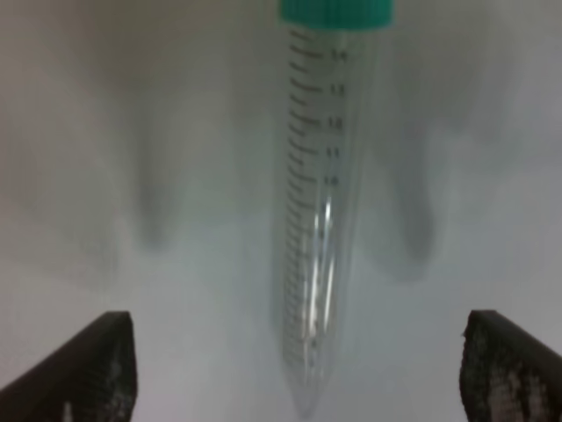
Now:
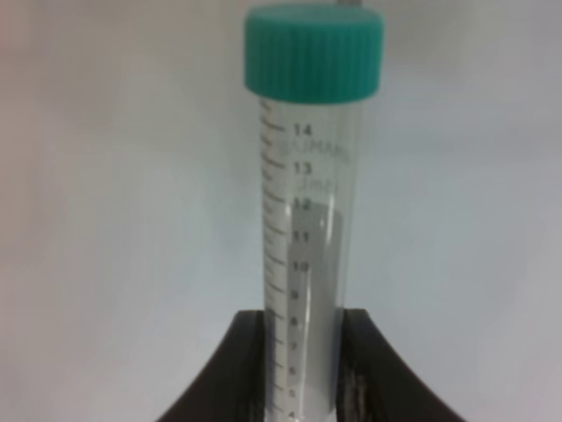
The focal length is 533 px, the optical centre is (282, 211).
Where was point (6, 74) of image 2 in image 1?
out of view
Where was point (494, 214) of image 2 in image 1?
[521, 233]
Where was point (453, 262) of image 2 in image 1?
[463, 291]
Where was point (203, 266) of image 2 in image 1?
[140, 301]
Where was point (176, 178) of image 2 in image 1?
[100, 188]
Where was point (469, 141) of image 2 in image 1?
[501, 143]
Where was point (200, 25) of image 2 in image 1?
out of view
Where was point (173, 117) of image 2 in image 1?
[92, 103]
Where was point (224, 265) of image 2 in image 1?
[169, 298]
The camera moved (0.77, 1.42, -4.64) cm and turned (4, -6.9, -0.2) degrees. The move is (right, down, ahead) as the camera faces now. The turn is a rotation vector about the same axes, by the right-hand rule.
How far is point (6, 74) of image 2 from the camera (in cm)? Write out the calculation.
In image 1: out of view, so can't triangulate
Estimated depth ≈ 16.2 cm
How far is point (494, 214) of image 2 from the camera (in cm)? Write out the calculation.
In image 1: (521, 233)
Lens distortion: small
Without the rotation = (521, 233) rotated by (-4, 6.9, 0.2) degrees = (604, 274)
Parallax in x = 604 − 494 = 110 px
Pixels from centre = 604 − 282 = 322 px
Depth = (focal length × move right − pixels from centre × move ahead) / parallax = (533 × 0.77 − 322 × (-4.64)) / 110 = (410.41 − (-1494.08)) / 110 = 1904.49 / 110 = 17.3 cm
